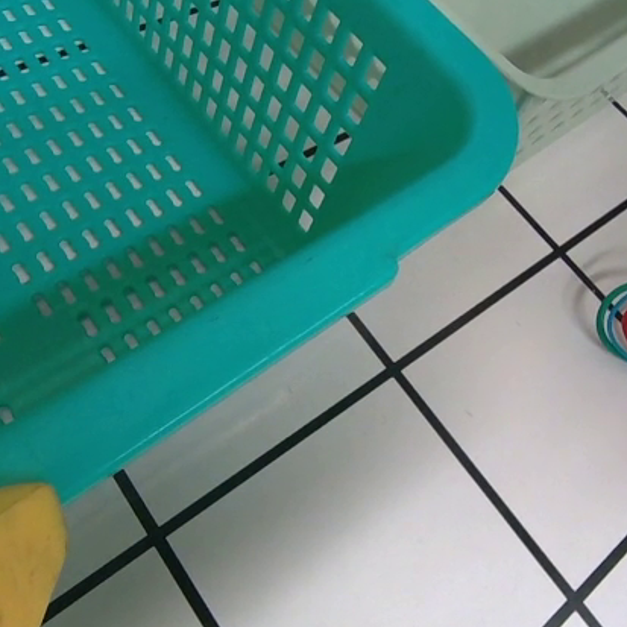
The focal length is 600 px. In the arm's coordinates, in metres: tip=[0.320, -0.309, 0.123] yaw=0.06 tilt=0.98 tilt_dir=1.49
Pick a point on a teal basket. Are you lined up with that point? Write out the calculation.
Teal basket: at (161, 146)
Where the gripper would land if lowered vertically: (283, 571)
Gap right in the picture ~ -0.060 m
Gap up in the picture ~ 0.160 m
Picture right, in the arm's axes = (cos(yaw), sin(yaw)) = (cos(0.06), sin(0.06)) = (0.998, 0.060)
Picture up, in the arm's axes = (-sin(yaw), cos(yaw)) = (-0.060, 0.998)
Move = gap right * picture right + gap up * picture up = -0.060 * (0.998, 0.060) + 0.160 * (-0.060, 0.998) = (-0.069, 0.156) m
Target = tip + move = (0.320, -0.309) + (-0.069, 0.156) = (0.251, -0.153) m
Length of the move = sqrt((-0.069)**2 + 0.156**2) = 0.171 m
Lined up (within 0.02 m)? 0.171 >= 0.02, so no
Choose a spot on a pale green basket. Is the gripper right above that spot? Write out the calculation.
Pale green basket: at (580, 9)
Where the gripper would land if lowered vertically: (283, 571)
Gap right in the picture ~ 0.156 m
Gap up in the picture ~ 0.299 m
Picture right, in the arm's axes = (cos(yaw), sin(yaw)) = (cos(0.06), sin(0.06)) = (0.998, 0.060)
Picture up, in the arm's axes = (-sin(yaw), cos(yaw)) = (-0.060, 0.998)
Move = gap right * picture right + gap up * picture up = 0.156 * (0.998, 0.060) + 0.299 * (-0.060, 0.998) = (0.138, 0.308) m
Target = tip + move = (0.320, -0.309) + (0.138, 0.308) = (0.458, -0.001) m
Length of the move = sqrt(0.138**2 + 0.308**2) = 0.338 m
Lined up (within 0.02 m)? 0.338 >= 0.02, so no
